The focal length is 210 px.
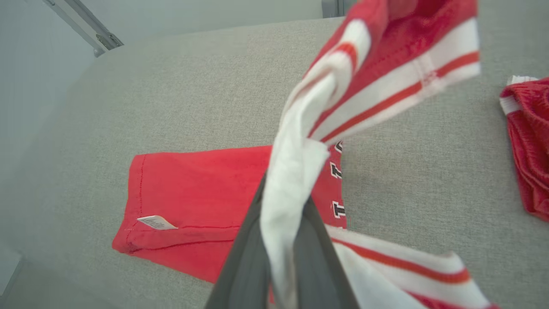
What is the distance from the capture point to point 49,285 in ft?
0.955

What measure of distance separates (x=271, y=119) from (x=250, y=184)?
0.089 meters

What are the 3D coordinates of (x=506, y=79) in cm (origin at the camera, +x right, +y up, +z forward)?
(26.0, 8.3, 22.1)

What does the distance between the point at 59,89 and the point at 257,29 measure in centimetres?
85.7

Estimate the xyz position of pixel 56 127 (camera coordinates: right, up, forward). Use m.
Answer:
(-0.452, 0.054, 0.422)

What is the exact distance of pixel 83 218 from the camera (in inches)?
11.69

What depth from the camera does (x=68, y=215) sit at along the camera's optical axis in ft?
1.013

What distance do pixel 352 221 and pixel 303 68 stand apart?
21.1cm

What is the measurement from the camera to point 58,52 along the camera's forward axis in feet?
2.444

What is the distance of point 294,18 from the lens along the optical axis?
2.271ft

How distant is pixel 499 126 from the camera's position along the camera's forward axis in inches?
7.86

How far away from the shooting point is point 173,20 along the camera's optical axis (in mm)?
809

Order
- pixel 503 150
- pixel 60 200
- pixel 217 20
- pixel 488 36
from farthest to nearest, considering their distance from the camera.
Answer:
1. pixel 217 20
2. pixel 60 200
3. pixel 488 36
4. pixel 503 150

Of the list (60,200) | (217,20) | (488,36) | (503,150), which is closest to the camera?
(503,150)

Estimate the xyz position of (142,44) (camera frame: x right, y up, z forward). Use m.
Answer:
(-0.309, 0.256, 0.486)

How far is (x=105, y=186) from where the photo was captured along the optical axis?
0.304 meters

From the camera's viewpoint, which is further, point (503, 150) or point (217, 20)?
point (217, 20)

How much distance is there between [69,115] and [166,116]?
0.279m

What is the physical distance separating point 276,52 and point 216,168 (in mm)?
210

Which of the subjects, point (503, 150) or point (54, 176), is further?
point (54, 176)

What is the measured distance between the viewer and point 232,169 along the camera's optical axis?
24.2 centimetres

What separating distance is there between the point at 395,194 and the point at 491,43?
0.245m

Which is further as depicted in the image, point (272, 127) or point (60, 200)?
point (60, 200)
